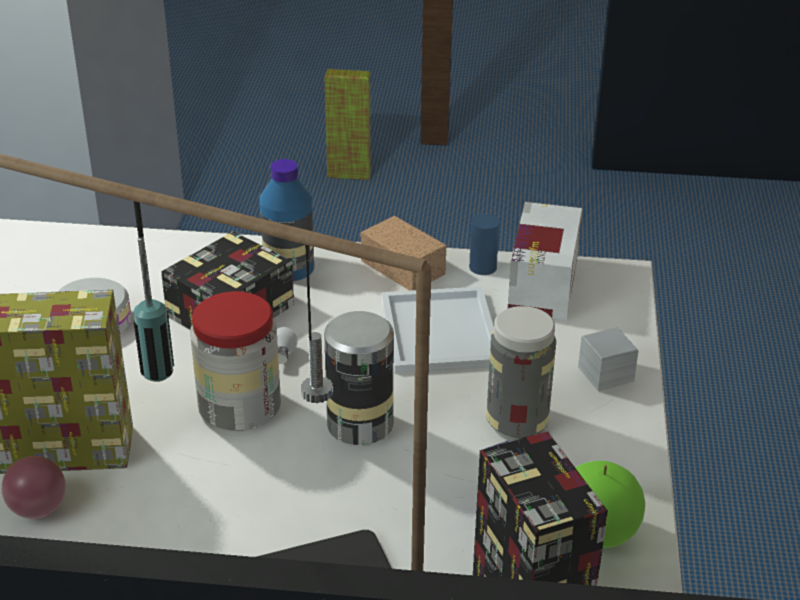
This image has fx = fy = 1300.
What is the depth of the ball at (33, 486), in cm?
115.3
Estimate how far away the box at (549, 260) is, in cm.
142.2
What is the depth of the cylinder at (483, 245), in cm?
153.8
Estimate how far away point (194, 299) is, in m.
1.396
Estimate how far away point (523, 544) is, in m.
0.976
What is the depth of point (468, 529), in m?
1.187
